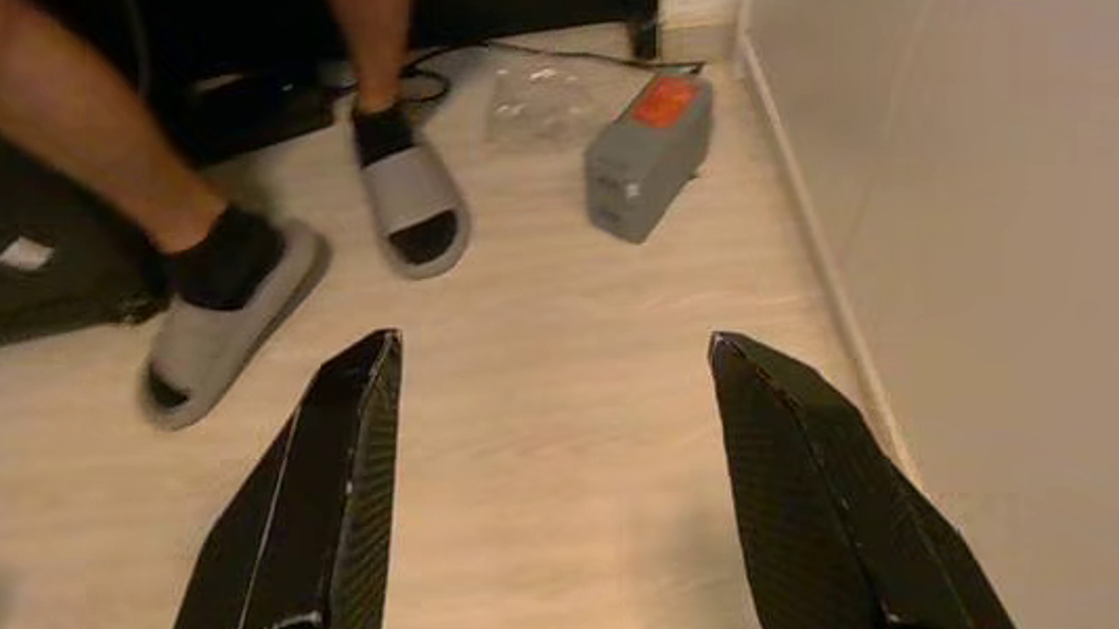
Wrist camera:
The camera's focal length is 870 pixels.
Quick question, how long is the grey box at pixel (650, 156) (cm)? 20.2 centimeters
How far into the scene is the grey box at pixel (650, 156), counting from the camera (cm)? 90.2 centimeters
